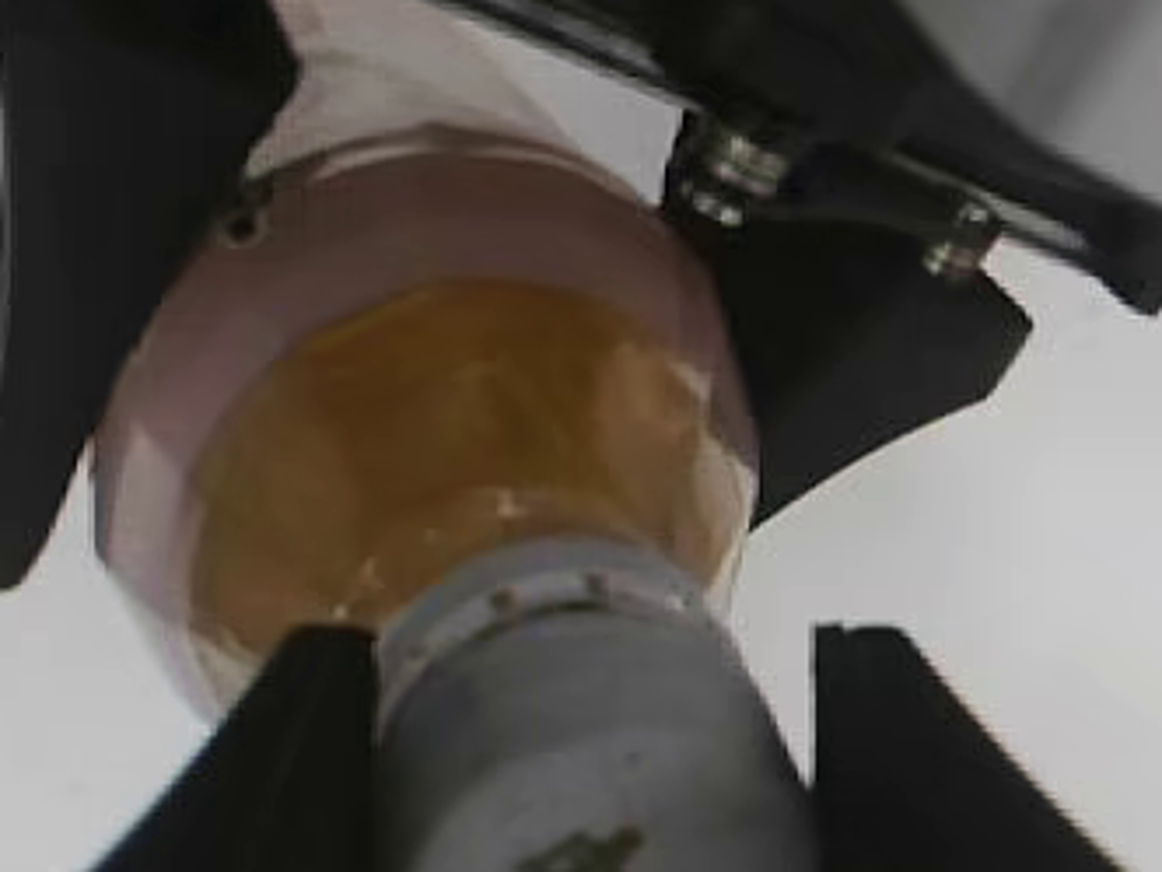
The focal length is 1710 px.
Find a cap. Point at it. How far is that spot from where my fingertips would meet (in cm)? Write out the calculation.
Where the fingertips would meet: at (600, 769), depth ≈ 12.1 cm
Cap: at (596, 849), depth ≈ 10.6 cm
Forward = object depth − fingertip depth = 10.6 − 12.1 = -1.5 cm
Right of the fingertips ≈ 0.0 cm
Down from the fingertips ≈ 0.2 cm
Straight-line distance = √(forward² + right² + down²) = √((-1.5)² + 0.0² + 0.2²) = 1.5 cm
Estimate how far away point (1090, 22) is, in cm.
8.1
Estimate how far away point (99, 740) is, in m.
0.35
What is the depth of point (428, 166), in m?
0.15
